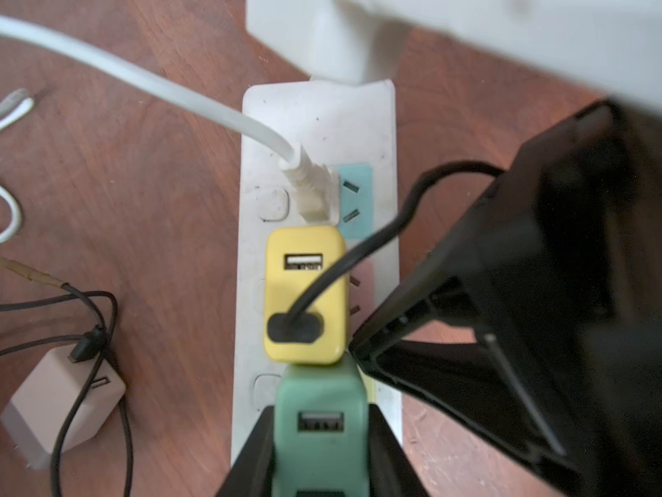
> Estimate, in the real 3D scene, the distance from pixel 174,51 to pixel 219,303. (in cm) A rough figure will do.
16
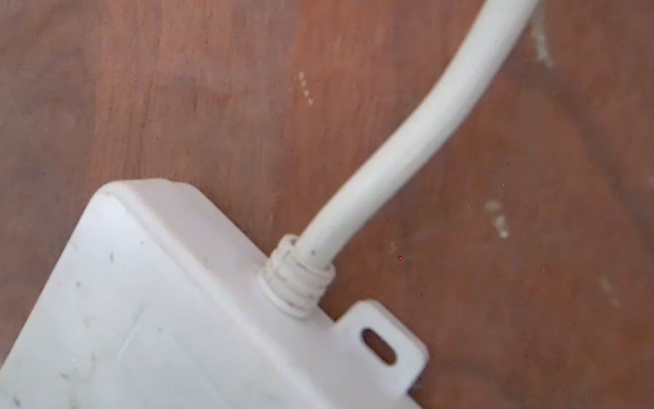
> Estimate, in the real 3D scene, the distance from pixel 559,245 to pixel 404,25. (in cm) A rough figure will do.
5
